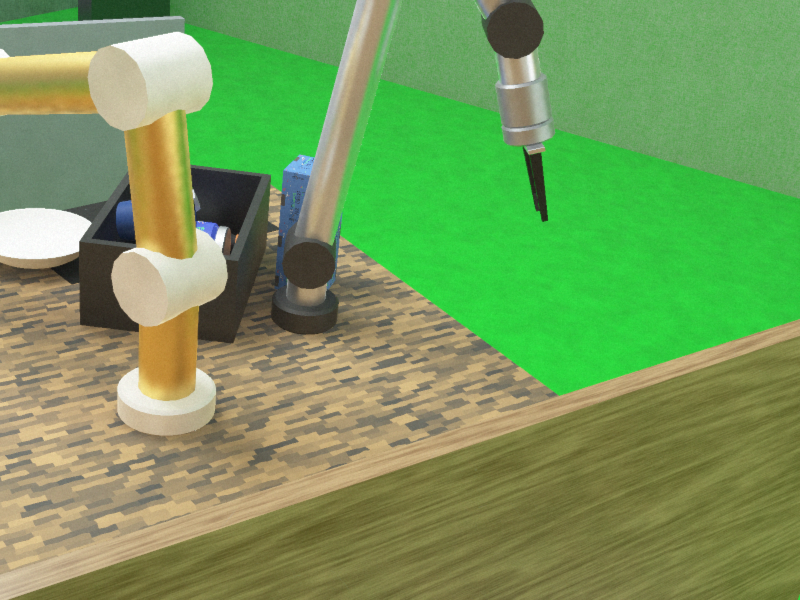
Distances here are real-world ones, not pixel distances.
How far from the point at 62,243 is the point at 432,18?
3353mm

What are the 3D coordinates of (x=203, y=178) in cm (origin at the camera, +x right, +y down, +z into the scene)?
(-29.1, -18.0, 168.6)

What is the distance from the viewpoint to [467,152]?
4295 mm

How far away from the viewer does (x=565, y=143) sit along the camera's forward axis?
14.837 ft

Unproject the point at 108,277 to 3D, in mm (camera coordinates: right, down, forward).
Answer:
(-370, -29, 1443)

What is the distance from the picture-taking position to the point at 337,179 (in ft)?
4.725

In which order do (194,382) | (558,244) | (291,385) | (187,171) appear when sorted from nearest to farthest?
(187,171)
(194,382)
(291,385)
(558,244)

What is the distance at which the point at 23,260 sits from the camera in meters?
1.545

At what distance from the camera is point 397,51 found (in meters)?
4.910

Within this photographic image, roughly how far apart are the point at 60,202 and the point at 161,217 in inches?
41.67

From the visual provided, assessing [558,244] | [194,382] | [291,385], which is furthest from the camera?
[558,244]

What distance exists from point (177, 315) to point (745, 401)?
1.984ft

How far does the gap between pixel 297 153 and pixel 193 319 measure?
2.872 meters

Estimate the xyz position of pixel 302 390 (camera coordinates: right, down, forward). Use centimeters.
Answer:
(-12.0, 11.2, 140.3)

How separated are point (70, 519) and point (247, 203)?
2.219 ft

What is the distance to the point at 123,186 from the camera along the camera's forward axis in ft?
5.213

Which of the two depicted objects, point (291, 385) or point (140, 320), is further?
point (291, 385)

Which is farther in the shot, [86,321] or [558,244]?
[558,244]

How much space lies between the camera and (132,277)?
1213 mm

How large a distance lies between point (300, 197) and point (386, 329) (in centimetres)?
21.6

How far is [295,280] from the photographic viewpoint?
149.1 cm

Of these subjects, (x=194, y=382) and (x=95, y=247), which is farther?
(x=95, y=247)

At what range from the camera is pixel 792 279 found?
3606 millimetres
